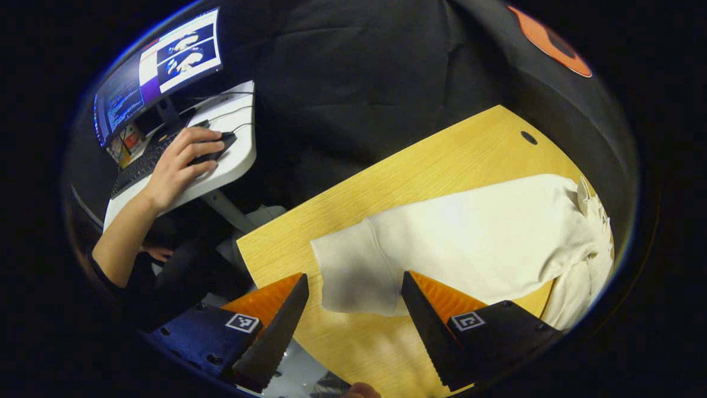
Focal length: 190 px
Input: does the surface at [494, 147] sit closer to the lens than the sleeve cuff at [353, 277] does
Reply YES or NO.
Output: NO.
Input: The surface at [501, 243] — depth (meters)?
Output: Roughly 0.167 m.
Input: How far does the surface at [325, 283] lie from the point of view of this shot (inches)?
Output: Roughly 6.4 in.
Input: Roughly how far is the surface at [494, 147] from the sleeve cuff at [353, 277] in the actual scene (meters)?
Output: Roughly 0.341 m.
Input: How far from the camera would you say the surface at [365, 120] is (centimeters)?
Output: Roughly 64.0 cm.
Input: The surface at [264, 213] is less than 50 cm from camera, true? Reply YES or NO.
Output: NO.
